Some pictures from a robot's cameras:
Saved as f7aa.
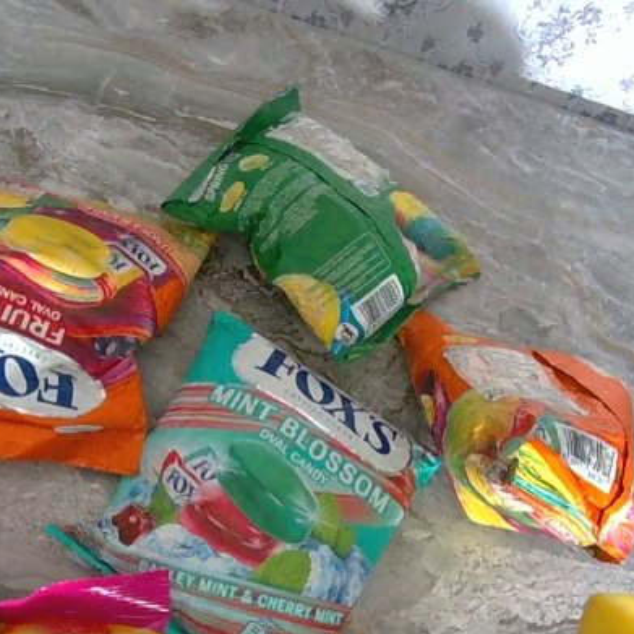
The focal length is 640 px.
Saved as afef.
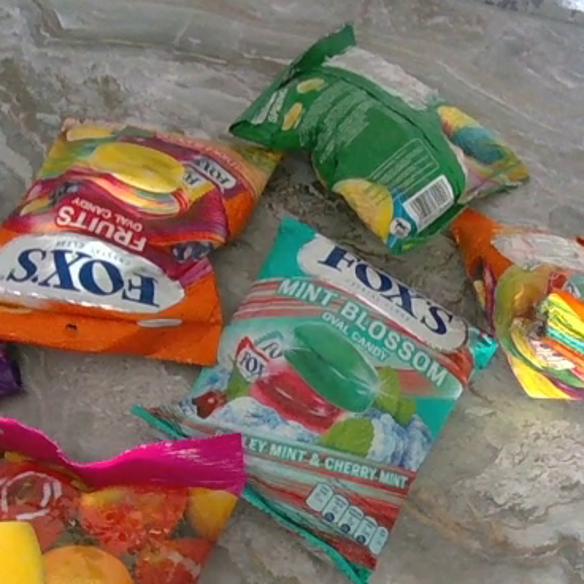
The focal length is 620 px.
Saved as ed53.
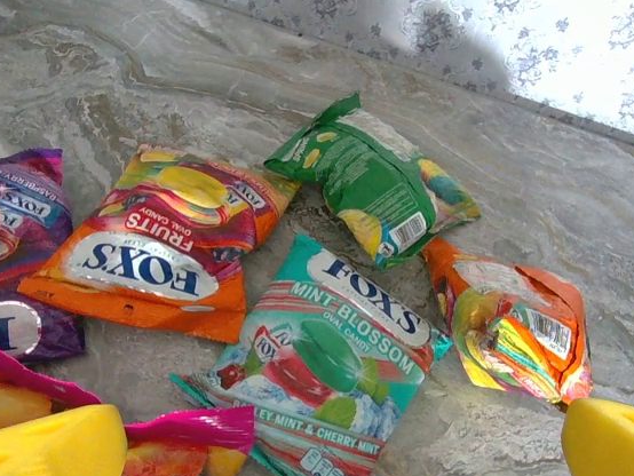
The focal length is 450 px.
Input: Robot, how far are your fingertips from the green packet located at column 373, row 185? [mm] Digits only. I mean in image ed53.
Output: 249
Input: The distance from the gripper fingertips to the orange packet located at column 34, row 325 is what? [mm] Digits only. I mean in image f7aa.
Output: 228
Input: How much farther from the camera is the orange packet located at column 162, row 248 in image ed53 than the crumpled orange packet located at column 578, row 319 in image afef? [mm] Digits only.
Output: 44
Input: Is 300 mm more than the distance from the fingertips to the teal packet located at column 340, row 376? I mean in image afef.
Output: Yes.
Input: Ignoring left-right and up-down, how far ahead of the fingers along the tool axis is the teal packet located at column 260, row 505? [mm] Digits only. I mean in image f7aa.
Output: 147
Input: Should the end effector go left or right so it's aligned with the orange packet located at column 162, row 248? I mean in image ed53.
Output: left
